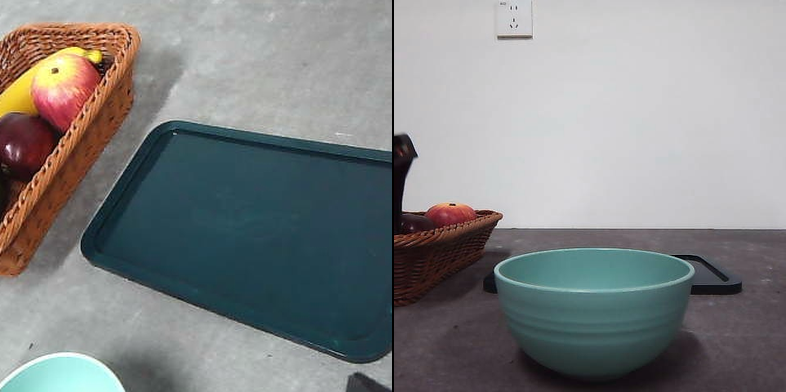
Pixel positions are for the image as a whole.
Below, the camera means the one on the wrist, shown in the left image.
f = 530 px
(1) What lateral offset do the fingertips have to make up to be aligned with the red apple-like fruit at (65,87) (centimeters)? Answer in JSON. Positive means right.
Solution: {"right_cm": -7.9}
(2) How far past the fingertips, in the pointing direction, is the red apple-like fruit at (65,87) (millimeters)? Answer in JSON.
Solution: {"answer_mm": 410}
